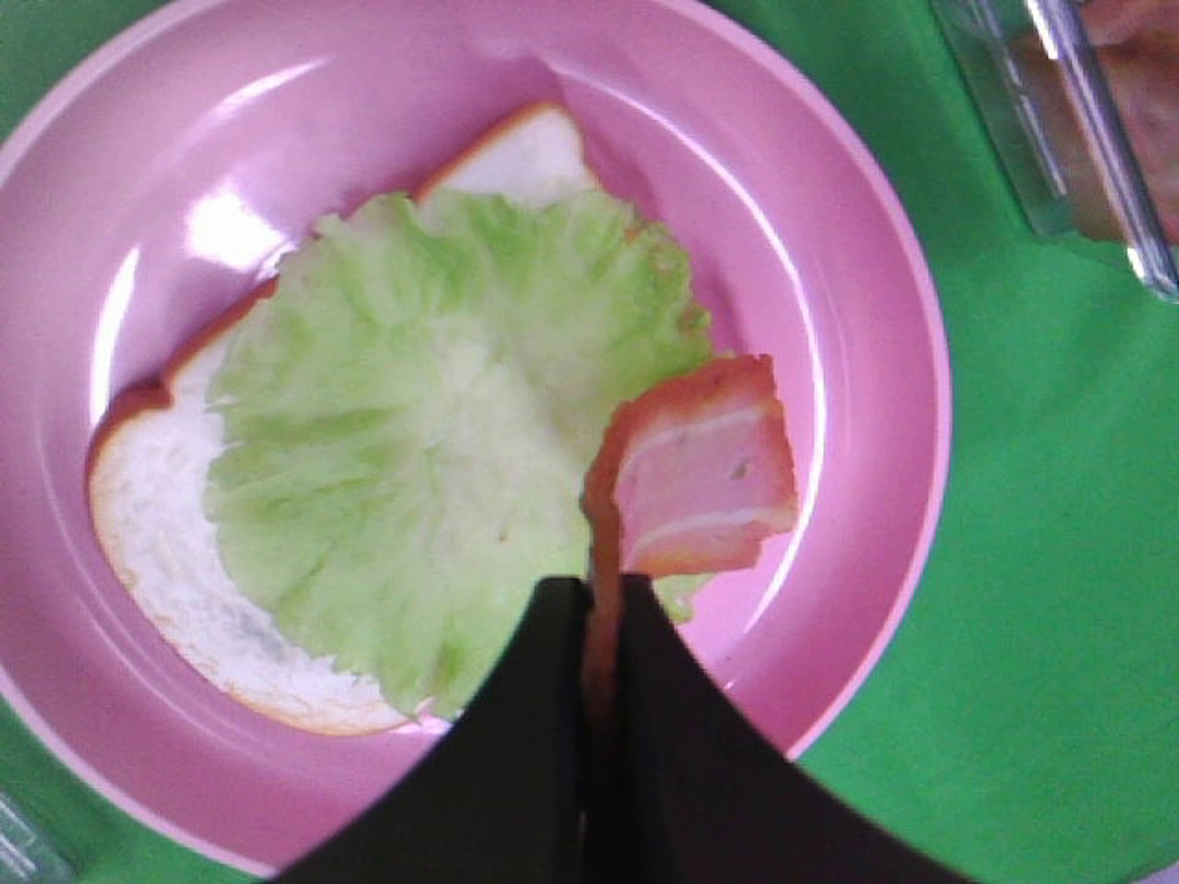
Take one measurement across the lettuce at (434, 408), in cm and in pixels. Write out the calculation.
Physical size ≈ 11.1 cm
Opposite edges: (288, 635), (574, 195)
Apparent size = √((574 − 288)² + (635 − 195)²) = 525 px
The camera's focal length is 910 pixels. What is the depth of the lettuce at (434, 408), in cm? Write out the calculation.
Depth = focal length × physical size / apparent size = 910 × 11.1 / 525 = 19.2 cm
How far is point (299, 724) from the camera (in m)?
0.21
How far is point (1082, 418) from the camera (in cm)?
24.5
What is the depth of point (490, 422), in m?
0.19
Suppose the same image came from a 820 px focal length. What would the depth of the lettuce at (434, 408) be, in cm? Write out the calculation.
Depth = focal length × physical size / apparent size = 820 × 11.1 / 525 = 17.3 cm
